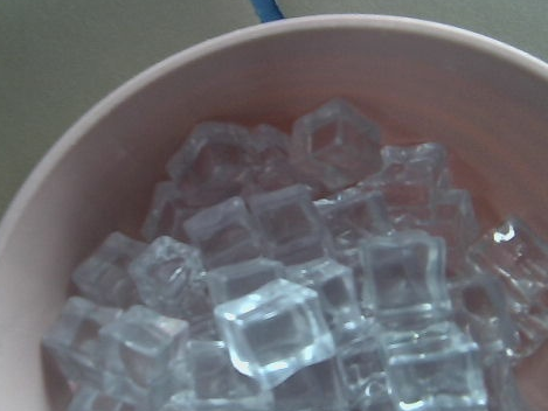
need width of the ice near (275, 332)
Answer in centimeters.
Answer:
2.9
